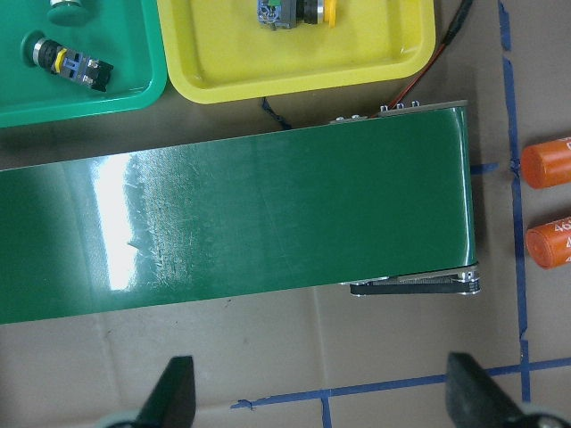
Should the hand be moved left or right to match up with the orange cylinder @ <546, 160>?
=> It's right for the orange cylinder @ <546, 160>.
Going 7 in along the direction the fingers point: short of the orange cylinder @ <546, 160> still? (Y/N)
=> Y.
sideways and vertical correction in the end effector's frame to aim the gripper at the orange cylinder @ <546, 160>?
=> You'd move 10.1 in to the right and 3.5 in up.
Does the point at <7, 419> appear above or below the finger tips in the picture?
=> The point at <7, 419> appears below the finger tips in the picture.
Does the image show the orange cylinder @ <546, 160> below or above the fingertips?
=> In the image, the orange cylinder @ <546, 160> is above the fingertips.
